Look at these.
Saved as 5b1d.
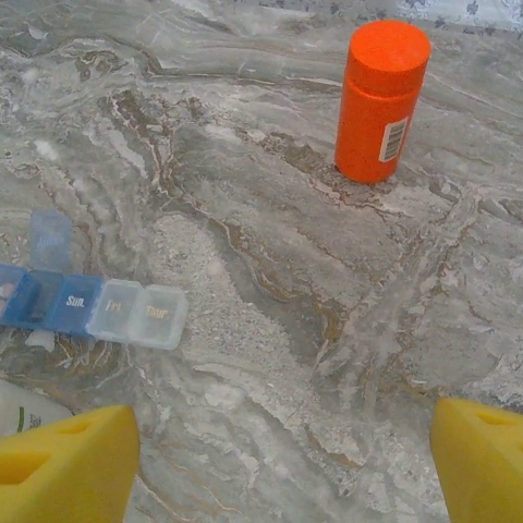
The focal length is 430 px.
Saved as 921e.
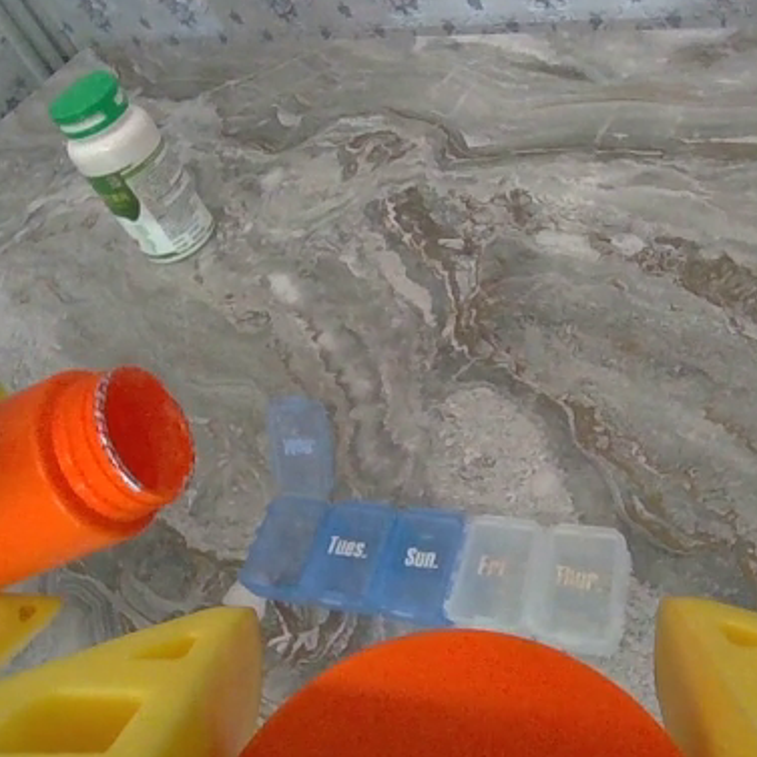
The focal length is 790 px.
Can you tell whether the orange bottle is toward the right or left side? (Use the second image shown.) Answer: Left
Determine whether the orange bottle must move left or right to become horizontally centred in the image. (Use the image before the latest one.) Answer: Left
